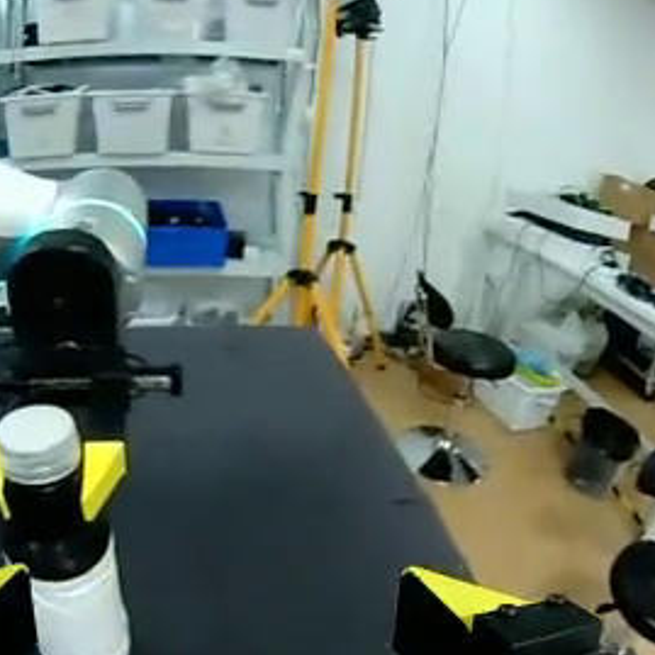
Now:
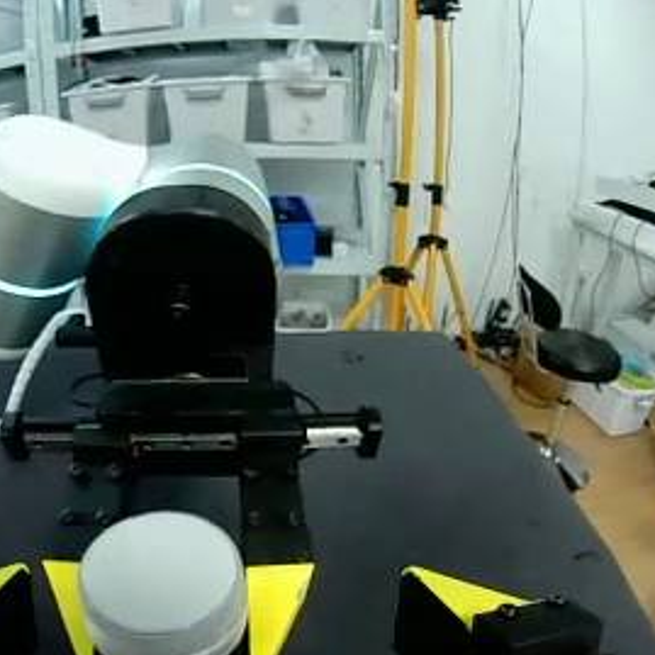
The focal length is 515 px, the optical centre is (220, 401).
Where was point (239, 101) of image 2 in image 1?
[163, 112]
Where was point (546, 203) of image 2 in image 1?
[458, 212]
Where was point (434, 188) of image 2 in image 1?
[344, 197]
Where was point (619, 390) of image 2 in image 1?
[520, 388]
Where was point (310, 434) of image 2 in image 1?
[136, 378]
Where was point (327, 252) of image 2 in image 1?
[238, 254]
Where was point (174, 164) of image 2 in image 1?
[76, 198]
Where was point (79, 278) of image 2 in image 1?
[4, 281]
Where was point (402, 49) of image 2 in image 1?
[320, 68]
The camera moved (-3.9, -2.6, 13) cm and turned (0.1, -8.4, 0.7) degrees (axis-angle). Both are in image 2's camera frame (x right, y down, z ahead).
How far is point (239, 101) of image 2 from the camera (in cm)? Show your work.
Match in image 1: (163, 112)
Lens distortion: too large to triangulate
Depth ~ 145.5 cm
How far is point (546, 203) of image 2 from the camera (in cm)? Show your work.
Match in image 1: (458, 212)
Lens distortion: too large to triangulate
Depth ~ 200.9 cm
